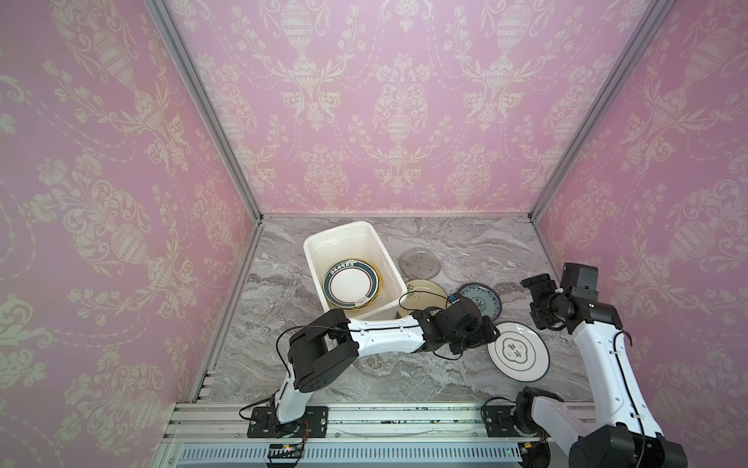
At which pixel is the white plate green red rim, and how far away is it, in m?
(350, 284), 0.983 m
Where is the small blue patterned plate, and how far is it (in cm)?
(490, 302), 97.4 cm
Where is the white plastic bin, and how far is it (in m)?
(356, 275), 0.998 m
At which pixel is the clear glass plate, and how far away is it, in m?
(417, 263), 1.082 m
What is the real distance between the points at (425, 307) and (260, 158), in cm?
80.9
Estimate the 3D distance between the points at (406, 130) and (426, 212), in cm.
40.3
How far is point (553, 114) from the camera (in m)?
0.931
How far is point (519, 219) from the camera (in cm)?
122.8
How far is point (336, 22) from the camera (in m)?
0.749
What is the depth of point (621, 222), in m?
0.836
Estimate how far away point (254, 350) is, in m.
0.881
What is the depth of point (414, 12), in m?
0.728
